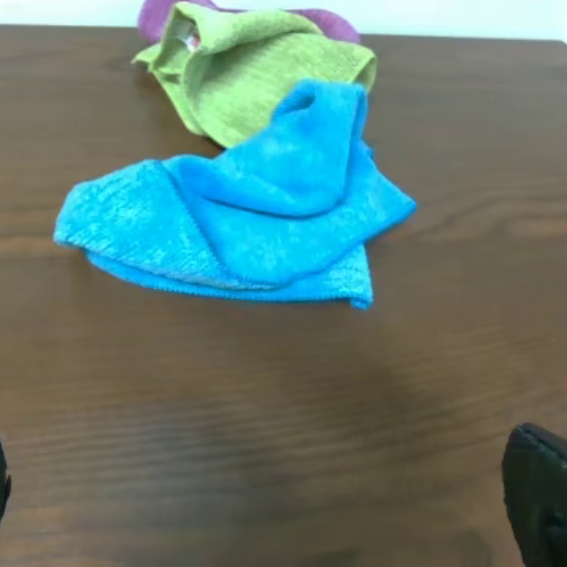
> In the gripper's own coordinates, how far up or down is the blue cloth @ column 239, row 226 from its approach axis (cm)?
down 2.9cm
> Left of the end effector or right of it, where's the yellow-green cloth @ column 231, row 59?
left
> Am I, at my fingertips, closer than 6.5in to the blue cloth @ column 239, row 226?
no
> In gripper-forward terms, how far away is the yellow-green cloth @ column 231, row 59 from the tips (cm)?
35.8cm
